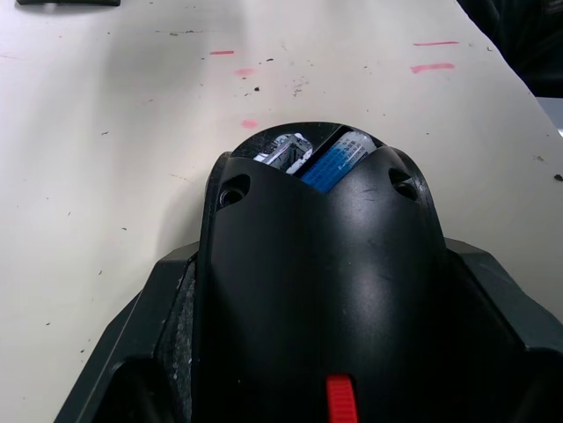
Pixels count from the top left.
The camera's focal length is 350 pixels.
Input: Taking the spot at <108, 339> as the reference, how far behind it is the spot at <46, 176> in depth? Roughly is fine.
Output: 7 cm
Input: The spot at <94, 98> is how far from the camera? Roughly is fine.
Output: 16 cm
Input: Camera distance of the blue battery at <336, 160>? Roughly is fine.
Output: 9 cm
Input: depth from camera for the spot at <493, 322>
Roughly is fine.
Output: 6 cm
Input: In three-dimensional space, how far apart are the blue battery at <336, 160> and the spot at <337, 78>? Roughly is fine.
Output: 9 cm
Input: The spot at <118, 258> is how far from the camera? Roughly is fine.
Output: 11 cm
